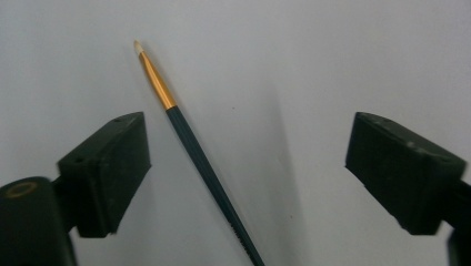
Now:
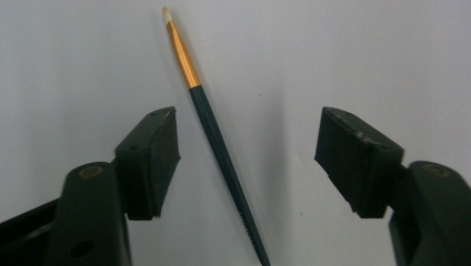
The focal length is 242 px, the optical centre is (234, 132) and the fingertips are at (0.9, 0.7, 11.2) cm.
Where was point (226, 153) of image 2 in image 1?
[208, 166]
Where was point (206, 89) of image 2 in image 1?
[182, 109]
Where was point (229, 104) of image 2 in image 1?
[206, 120]
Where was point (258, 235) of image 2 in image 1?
[254, 248]
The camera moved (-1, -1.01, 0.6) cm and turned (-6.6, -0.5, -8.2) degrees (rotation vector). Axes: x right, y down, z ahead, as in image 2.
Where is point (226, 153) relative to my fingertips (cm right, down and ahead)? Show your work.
Same point in image 1: (208, 166)
Lens distortion: small
Corrected for the turn = (208, 166) rotated by (6.6, 0.5, 8.2) degrees = (208, 134)
Disparity in y = 134 − 153 = -19 px
Pixels from centre = 134 − 132 = 2 px
Depth = (focal length × move down − pixels from centre × move ahead) ÷ disparity = (242 × (-1.01) − 2 × 0.6) ÷ (-19) = (-244.42 − 1.2) ÷ (-19) = -245.62 ÷ (-19) = 12.9 cm
Right of the camera = (x − centre x) × depth ÷ focal length = (226 − 234) × 12.9 ÷ 242 = -0.4 cm
Down from the camera = (y − centre y) × depth ÷ focal length = (153 − 132) × 12.9 ÷ 242 = 1.1 cm
From the fingertips = (right, down, depth) − fingertips = (-0.4, 1.1, 12.9) − (0.9, 0.7, 11.2) = (-1.3, 0.4, 1.7) cm
Would the fingertips close on that exact spot? maybe
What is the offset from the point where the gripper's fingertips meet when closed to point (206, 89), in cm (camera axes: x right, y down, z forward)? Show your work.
Same point in image 1: (182, 109)
Lens distortion: small
Corrected for the turn = (182, 109) rotated by (6.6, 0.5, 8.2) degrees = (189, 73)
Disparity in x = 189 − 206 = -17 px
Pixels from centre = 189 − 234 = -45 px
Depth = (focal length × move right − pixels from centre × move ahead) ÷ disparity = (242 × (-1) − (-45) × 0.6) ÷ (-17) = (-242 − (-27)) ÷ (-17) = -215 ÷ (-17) = 12.6 cm
Right of the camera = (x − centre x) × depth ÷ focal length = (206 − 234) × 12.6 ÷ 242 = -1.5 cm
Down from the camera = (y − centre y) × depth ÷ focal length = (89 − 132) × 12.6 ÷ 242 = -2.2 cm
From the fingertips = (right, down, depth) − fingertips = (-1.5, -2.2, 12.6) − (0.9, 0.7, 11.2) = (-2.4, -2.9, 1.4) cm
Would the fingertips close on that exact spot? no
